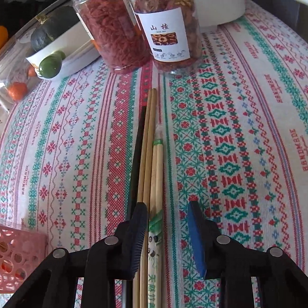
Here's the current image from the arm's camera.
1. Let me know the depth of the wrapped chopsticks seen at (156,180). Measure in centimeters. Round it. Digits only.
14
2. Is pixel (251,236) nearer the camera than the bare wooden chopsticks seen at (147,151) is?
Yes
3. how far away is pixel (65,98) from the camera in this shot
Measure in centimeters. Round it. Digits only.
23
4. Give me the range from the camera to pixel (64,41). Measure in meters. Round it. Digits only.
0.18
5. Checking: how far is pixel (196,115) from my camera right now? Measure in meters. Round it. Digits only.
0.15
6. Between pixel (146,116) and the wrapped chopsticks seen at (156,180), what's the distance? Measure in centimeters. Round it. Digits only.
7
